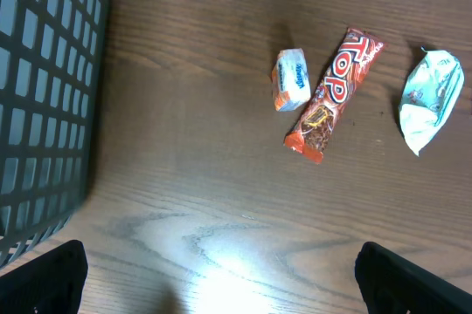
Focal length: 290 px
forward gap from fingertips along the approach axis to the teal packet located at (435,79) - 10.0 inches
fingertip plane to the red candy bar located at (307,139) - 9.6 inches
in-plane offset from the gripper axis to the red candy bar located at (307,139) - Right: 4.1 inches, down: 2.3 inches
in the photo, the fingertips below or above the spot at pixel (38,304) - Above
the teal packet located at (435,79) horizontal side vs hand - Right
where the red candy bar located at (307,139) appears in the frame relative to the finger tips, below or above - Above
